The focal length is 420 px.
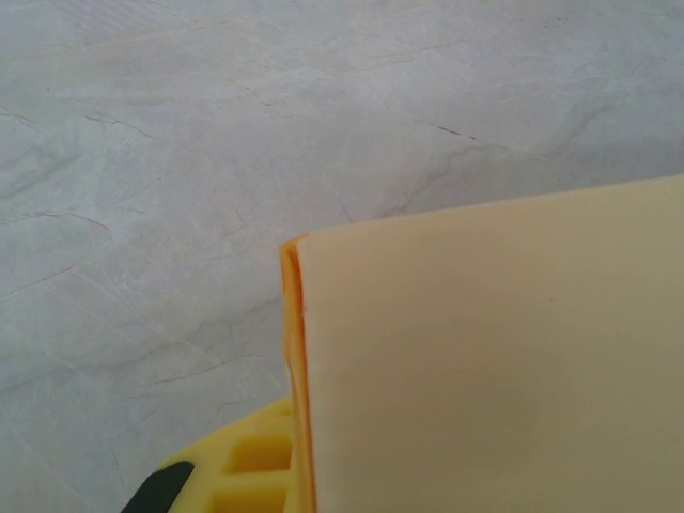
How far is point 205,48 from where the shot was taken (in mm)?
243

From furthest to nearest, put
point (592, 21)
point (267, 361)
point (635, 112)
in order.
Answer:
1. point (592, 21)
2. point (635, 112)
3. point (267, 361)

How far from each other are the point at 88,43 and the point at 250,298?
0.729 ft

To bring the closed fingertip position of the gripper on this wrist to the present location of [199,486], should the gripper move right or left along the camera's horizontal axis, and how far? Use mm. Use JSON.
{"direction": "left", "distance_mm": 19}

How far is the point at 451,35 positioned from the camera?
217 millimetres

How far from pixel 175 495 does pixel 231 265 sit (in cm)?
12.3

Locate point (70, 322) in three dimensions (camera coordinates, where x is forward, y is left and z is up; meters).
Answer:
(0.171, 0.109, -0.026)

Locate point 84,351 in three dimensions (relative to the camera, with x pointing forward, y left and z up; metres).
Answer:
(0.164, 0.099, -0.037)

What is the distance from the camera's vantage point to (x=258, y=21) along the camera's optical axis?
24.8cm

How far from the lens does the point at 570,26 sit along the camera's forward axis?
20.7cm

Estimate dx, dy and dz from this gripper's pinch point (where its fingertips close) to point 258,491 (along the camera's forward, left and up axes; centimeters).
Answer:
(-3.6, 1.1, 0.3)

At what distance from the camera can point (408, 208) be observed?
172 mm

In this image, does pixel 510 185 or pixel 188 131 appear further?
pixel 188 131

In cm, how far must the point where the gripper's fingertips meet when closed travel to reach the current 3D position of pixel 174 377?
8.5

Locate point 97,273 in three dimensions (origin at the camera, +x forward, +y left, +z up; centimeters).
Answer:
(18.0, 10.3, -0.7)

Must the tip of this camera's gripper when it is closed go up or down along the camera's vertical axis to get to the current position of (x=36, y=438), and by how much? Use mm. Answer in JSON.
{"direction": "down", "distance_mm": 30}

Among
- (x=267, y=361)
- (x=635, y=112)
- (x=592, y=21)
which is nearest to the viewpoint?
(x=267, y=361)

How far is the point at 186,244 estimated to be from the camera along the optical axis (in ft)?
0.59

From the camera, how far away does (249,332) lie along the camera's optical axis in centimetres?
15.7

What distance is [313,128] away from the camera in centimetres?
20.0

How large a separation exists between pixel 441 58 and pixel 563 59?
0.186 feet

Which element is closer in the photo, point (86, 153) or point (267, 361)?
point (267, 361)

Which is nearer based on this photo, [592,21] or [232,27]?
[592,21]

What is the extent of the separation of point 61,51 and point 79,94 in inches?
2.00

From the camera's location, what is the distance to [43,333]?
17.0 centimetres

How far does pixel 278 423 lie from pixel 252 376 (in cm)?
7.8

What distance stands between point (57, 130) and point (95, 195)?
0.06 meters
